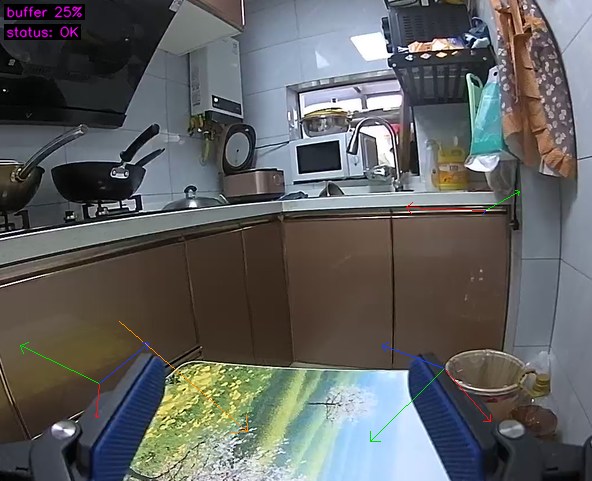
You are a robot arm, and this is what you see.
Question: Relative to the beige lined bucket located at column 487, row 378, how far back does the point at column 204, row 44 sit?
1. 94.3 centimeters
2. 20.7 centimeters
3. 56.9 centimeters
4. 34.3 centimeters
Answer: 3

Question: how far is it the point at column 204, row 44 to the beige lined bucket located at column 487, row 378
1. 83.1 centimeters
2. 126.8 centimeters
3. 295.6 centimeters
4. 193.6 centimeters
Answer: 4

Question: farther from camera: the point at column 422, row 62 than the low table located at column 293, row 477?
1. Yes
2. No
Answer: 1

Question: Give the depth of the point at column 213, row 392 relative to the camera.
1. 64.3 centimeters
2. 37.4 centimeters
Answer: 1

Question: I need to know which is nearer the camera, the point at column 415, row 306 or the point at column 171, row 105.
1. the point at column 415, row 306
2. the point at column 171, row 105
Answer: 1

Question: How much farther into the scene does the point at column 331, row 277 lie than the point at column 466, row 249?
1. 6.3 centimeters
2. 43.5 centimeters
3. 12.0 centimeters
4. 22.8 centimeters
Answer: 4

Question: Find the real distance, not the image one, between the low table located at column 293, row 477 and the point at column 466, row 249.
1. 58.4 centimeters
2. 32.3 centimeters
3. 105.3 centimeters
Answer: 3

